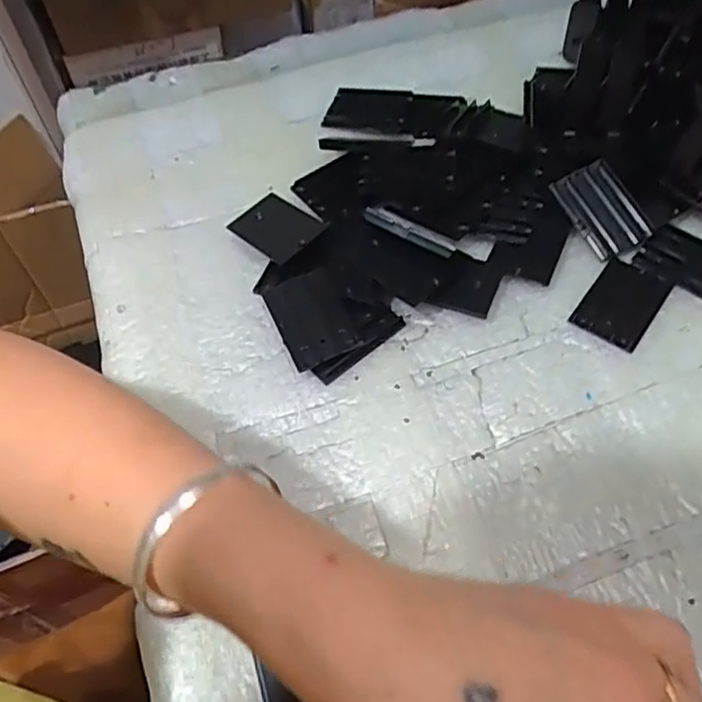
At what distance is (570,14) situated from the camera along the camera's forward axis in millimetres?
459

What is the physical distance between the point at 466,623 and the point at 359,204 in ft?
0.841

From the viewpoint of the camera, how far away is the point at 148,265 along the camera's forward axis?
1.231 ft

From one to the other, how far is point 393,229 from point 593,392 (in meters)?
0.131

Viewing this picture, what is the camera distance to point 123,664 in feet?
1.414

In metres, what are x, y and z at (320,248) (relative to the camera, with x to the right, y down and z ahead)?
(-0.016, -0.056, 0.359)

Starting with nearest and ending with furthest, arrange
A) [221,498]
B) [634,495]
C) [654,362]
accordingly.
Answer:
[221,498] < [634,495] < [654,362]

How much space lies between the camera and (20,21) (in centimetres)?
135.6

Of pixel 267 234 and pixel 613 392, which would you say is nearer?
pixel 613 392

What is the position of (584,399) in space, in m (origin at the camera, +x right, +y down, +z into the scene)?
(0.113, 0.024, 0.318)

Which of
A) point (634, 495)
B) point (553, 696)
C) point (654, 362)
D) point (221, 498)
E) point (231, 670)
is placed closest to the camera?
point (553, 696)

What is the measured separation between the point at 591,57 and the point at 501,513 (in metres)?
0.262

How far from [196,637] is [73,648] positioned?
0.232m

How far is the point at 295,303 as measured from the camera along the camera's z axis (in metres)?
0.349

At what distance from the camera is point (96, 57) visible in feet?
4.470

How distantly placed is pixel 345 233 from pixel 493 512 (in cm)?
17.1

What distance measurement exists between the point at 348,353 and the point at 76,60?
1362mm

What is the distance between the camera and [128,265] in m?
0.378

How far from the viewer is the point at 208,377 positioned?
1.092 feet

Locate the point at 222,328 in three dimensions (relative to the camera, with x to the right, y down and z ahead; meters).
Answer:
(-0.069, -0.012, 0.350)

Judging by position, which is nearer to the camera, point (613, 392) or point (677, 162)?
point (613, 392)

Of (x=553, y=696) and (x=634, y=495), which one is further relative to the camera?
(x=634, y=495)

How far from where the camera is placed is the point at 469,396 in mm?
323
